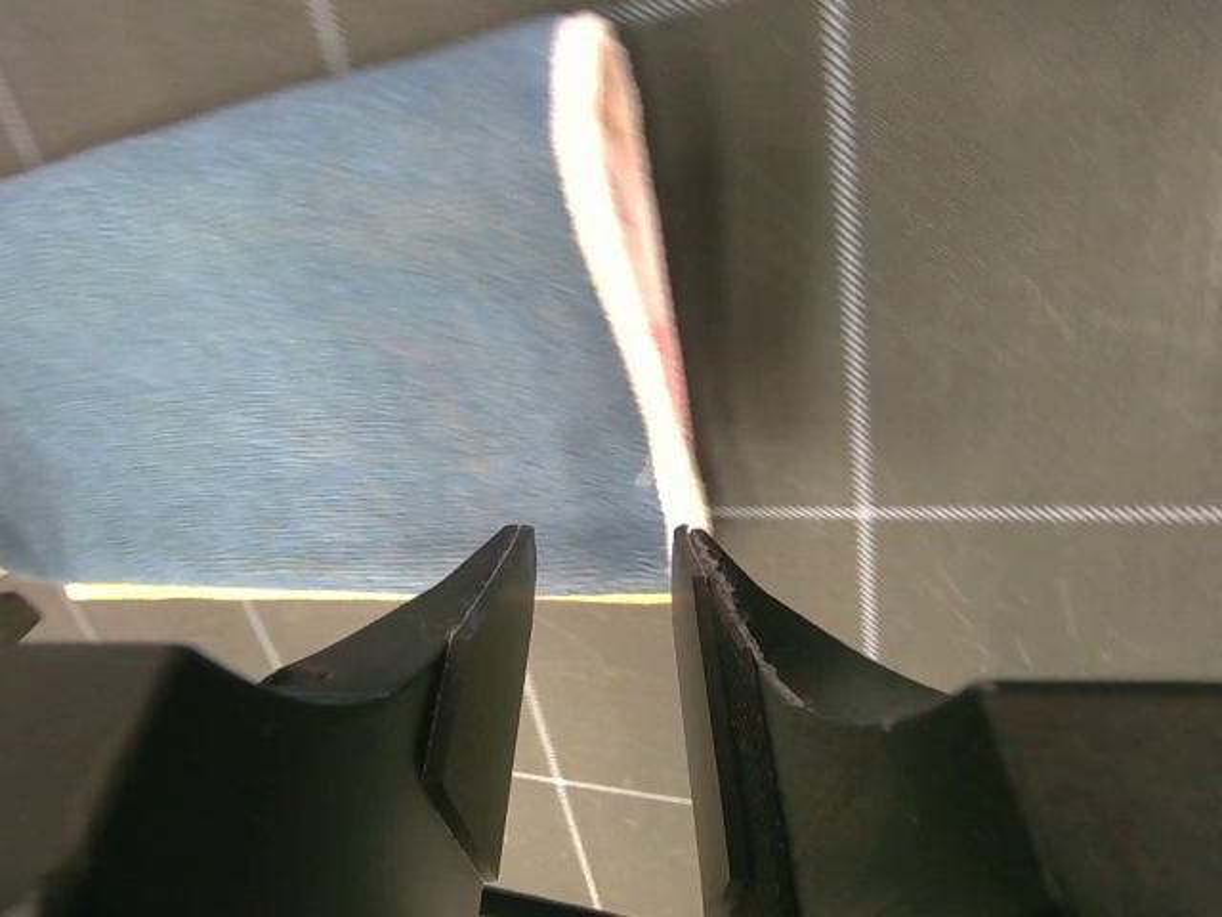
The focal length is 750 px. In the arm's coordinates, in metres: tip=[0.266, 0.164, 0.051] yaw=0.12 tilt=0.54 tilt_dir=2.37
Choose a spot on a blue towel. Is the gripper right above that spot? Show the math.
Blue towel: at (337, 329)
Going straight down, the gripper lands at: (646, 482)
Offset right in the image ~ -0.076 m
Offset up in the image ~ 0.030 m
Image right, in the arm's axes = (cos(yaw), sin(yaw)) = (cos(0.12), sin(0.12)) = (0.993, 0.120)
Image up, in the arm's axes = (-sin(yaw), cos(yaw)) = (-0.120, 0.993)
Move = offset right * image right + offset up * image up = -0.076 * (0.993, 0.120) + 0.030 * (-0.120, 0.993) = (-0.079, 0.021) m
Goal = tip + move = (0.266, 0.164) + (-0.079, 0.021) = (0.187, 0.185) m
Distance to move = sqrt((-0.079)**2 + 0.021**2) = 0.082 m
Lined up (within 0.02 m)? 0.082 >= 0.02, so no
